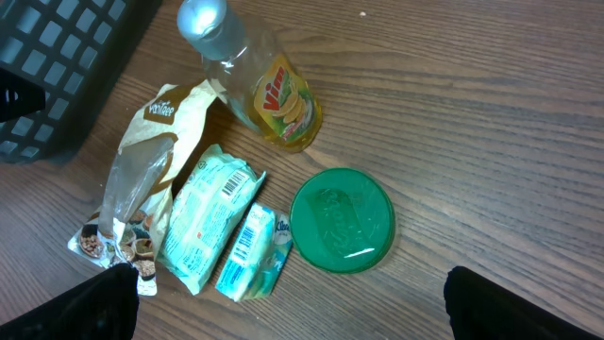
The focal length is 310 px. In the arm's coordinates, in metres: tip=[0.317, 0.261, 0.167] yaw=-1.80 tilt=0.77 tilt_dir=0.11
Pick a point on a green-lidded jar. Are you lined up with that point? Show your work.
Green-lidded jar: pixel (343, 226)
Spot straight below the gripper: (349, 270)
Offset right in the picture ≈ -0.002 m
Offset up in the picture ≈ 0.026 m
Picture right, in the arm's axes = (cos(yaw), sin(yaw)) = (cos(-1.80), sin(-1.80)) = (-0.227, -0.974)
Picture up, in the arm's axes = (-sin(yaw), cos(yaw)) = (0.974, -0.227)
Move = offset right × picture right + offset up × picture up = -0.002 × (-0.227, -0.974) + 0.026 × (0.974, -0.227) = (0.026, -0.004) m
Goal = tip + move = (0.317, 0.261) + (0.026, -0.004) = (0.343, 0.257) m
Length of the move = √(0.026² + (-0.004)²) = 0.026 m
Lined up (within 0.02 m)? 0.026 ≥ 0.02, so no
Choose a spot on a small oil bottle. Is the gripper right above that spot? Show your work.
Small oil bottle: pixel (257, 81)
Spot straight below the gripper: (349, 270)
Offset right in the picture ≈ -0.050 m
Offset up in the picture ≈ 0.119 m
Picture right, in the arm's axes = (cos(yaw), sin(yaw)) = (cos(-1.80), sin(-1.80)) = (-0.227, -0.974)
Picture up, in the arm's axes = (-sin(yaw), cos(yaw)) = (0.974, -0.227)
Move = offset right × picture right + offset up × picture up = -0.050 × (-0.227, -0.974) + 0.119 × (0.974, -0.227) = (0.127, 0.022) m
Goal = tip + move = (0.317, 0.261) + (0.127, 0.022) = (0.444, 0.283) m
Length of the move = √(0.127² + 0.022²) = 0.129 m
Lined up (within 0.02 m)? 0.129 ≥ 0.02, so no
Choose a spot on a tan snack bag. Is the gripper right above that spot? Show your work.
Tan snack bag: pixel (118, 237)
Spot straight below the gripper: (349, 270)
Offset right in the picture ≈ -0.201 m
Offset up in the picture ≈ 0.024 m
Picture right, in the arm's axes = (cos(yaw), sin(yaw)) = (cos(-1.80), sin(-1.80)) = (-0.227, -0.974)
Picture up, in the arm's axes = (-sin(yaw), cos(yaw)) = (0.974, -0.227)
Move = offset right × picture right + offset up × picture up = -0.201 × (-0.227, -0.974) + 0.024 × (0.974, -0.227) = (0.069, 0.190) m
Goal = tip + move = (0.317, 0.261) + (0.069, 0.190) = (0.386, 0.451) m
Length of the move = √(0.069² + 0.190²) = 0.202 m
Lined up (within 0.02 m)? 0.202 ≥ 0.02, so no
